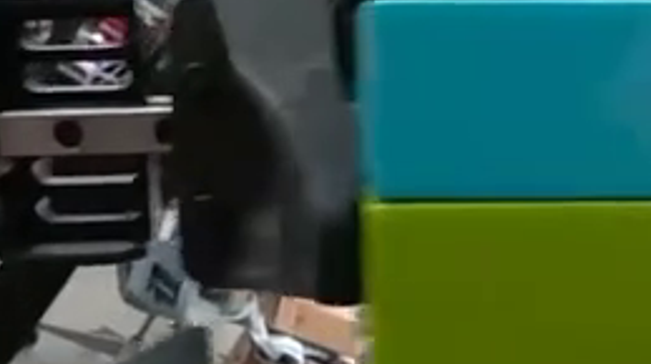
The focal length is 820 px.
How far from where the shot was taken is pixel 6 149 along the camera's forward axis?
0.172 meters

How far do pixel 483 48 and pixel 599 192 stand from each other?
0.019 m

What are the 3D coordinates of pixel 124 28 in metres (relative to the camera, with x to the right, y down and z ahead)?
(-0.042, -0.032, 0.173)

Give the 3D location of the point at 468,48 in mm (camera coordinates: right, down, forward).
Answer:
(14, -13, 82)

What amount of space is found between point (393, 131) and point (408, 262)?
0.014m

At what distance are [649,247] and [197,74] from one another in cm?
9.4

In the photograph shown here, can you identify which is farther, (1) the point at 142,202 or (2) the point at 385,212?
(1) the point at 142,202

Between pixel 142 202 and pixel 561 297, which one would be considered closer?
pixel 561 297

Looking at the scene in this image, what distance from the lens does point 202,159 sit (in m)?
0.156

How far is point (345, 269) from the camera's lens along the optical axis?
0.097 m

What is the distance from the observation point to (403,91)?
0.274ft

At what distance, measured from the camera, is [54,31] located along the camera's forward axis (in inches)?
6.94

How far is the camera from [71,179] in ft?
0.595

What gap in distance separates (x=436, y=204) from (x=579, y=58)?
0.067ft

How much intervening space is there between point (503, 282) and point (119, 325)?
3.124m

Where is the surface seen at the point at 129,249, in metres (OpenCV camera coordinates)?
(-0.045, 0.016, 0.188)

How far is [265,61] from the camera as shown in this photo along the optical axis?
0.144 meters

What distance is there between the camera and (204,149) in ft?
0.510

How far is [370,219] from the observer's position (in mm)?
86

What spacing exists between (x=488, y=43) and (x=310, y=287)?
0.135 feet
